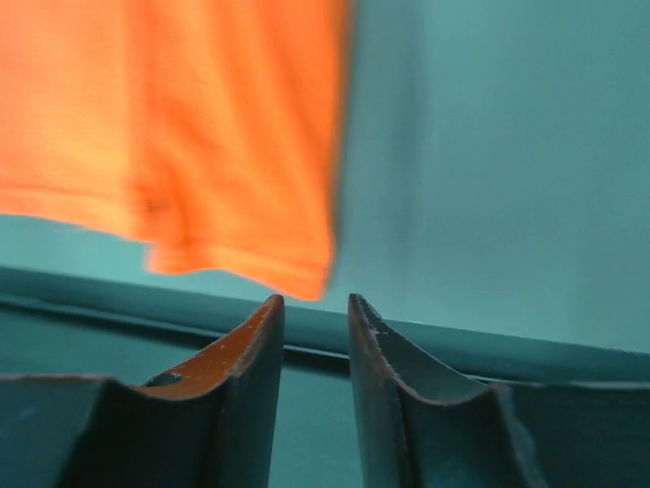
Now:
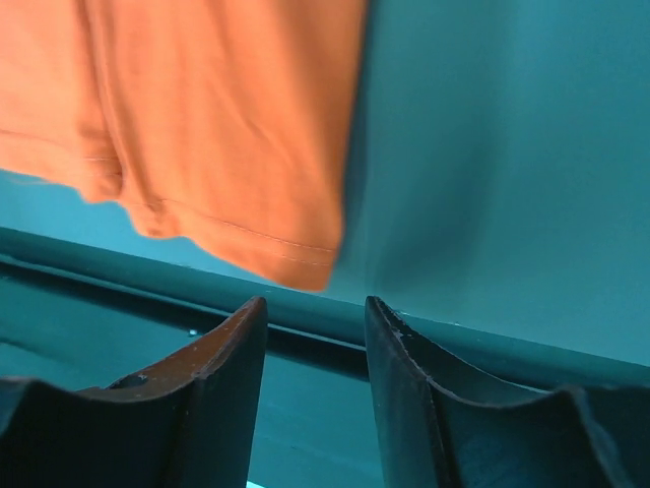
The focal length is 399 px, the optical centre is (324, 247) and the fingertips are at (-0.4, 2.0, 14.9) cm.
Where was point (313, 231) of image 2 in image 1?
[310, 253]
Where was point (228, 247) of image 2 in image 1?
[246, 268]
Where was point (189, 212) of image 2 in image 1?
[217, 244]
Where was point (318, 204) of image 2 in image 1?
[314, 233]
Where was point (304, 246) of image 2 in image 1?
[303, 264]
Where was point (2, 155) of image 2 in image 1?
[55, 209]
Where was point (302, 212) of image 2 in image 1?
[301, 240]
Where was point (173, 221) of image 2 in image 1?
[203, 252]
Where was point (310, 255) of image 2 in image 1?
[307, 271]
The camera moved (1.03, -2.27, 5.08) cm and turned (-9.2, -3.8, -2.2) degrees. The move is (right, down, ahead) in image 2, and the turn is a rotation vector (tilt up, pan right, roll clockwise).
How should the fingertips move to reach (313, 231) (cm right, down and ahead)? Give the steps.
Match in image 1: (310, 253)
Lens distortion: small
Without the rotation = (310, 253) rotated by (9.2, 3.8, 2.2) degrees = (338, 188)
Parallax in y = 188 - 231 = -43 px
Pixels from centre = 188 - 247 = -59 px
Depth = (focal length * move down - pixels from centre * move ahead) / parallax = (399 * (-2.27) - (-59) * 5.08) / (-43) = (-905.73 - (-299.72)) / (-43) = -606.01 / (-43) = 14.1 cm
Right of the camera = (x - centre x) * depth / focal length = (313 - 324) * 14.1 / 399 = -0.4 cm
Down from the camera = (y - centre y) * depth / focal length = (231 - 247) * 14.1 / 399 = -0.6 cm
Offset = (right, down, depth) - fingertips = (-0.4, -0.6, 14.1) - (-0.4, 2.0, 14.9) = (0.0, -2.6, -0.8) cm
Between the fingers? no
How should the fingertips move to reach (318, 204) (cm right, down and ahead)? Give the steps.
Match in image 1: (314, 233)
Lens distortion: small
Without the rotation = (314, 233) rotated by (9.2, 3.8, 2.2) degrees = (342, 168)
Parallax in y = 168 - 204 = -36 px
Pixels from centre = 168 - 247 = -79 px
Depth = (focal length * move down - pixels from centre * move ahead) / parallax = (399 * (-2.27) - (-79) * 5.08) / (-36) = (-905.73 - (-401.32)) / (-36) = -504.41 / (-36) = 14.0 cm
Right of the camera = (x - centre x) * depth / focal length = (318 - 324) * 14.0 / 399 = -0.2 cm
Down from the camera = (y - centre y) * depth / focal length = (204 - 247) * 14.0 / 399 = -1.5 cm
Offset = (right, down, depth) - fingertips = (-0.2, -1.5, 14.0) - (-0.4, 2.0, 14.9) = (0.2, -3.5, -0.9) cm
Between the fingers? no
